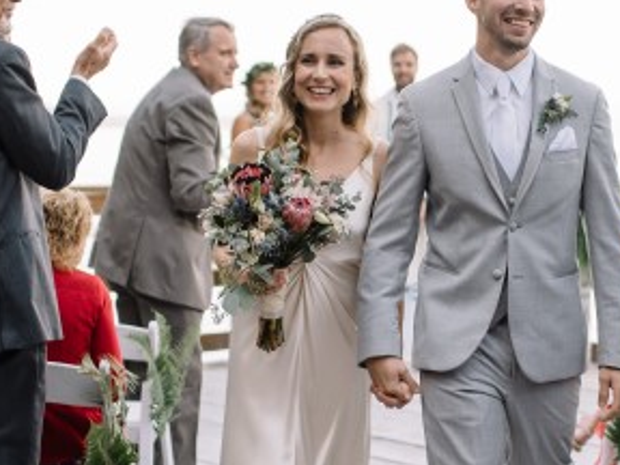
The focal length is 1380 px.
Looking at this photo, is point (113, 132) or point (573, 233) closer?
point (573, 233)

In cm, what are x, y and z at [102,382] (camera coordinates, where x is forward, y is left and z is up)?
(425, 62, -45)

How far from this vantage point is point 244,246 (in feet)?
12.3

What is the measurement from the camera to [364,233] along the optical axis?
396 cm

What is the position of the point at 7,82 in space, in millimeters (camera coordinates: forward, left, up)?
(3809, 807, 401)

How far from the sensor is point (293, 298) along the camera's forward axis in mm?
3920

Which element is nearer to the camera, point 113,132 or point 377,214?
point 377,214

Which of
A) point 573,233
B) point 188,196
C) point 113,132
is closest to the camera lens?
point 573,233

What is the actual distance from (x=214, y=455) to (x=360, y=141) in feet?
10.5

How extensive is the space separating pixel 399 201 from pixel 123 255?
2249mm

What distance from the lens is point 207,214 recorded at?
12.7 feet

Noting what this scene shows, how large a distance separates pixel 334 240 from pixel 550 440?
31.4 inches

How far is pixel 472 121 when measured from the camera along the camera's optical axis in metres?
3.61

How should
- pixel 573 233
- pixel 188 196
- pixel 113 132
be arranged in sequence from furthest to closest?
pixel 113 132 → pixel 188 196 → pixel 573 233

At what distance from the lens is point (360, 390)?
3.95 m

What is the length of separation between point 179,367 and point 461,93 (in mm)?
1892

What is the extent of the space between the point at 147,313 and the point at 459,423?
2508 mm

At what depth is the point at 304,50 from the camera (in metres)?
4.03

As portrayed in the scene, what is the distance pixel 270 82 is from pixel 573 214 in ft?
9.69

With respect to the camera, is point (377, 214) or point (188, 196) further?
point (188, 196)

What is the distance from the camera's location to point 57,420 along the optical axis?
470cm

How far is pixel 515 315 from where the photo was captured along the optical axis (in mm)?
3573

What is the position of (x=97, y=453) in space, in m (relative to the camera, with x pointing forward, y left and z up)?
(4.09, 0.61, -0.64)
